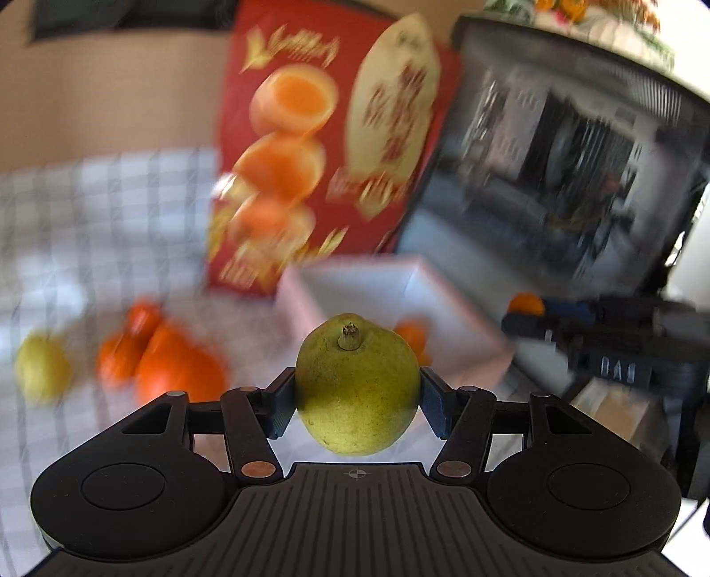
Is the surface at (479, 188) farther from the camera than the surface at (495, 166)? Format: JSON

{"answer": true}

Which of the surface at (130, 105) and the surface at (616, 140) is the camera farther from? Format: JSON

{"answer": "surface at (616, 140)"}

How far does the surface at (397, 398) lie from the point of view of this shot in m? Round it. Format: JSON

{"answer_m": 0.11}

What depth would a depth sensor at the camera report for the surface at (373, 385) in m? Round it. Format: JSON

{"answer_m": 0.11}

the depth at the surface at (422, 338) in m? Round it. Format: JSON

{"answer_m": 0.38}

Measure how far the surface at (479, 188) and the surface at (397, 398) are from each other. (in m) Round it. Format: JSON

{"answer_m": 0.41}

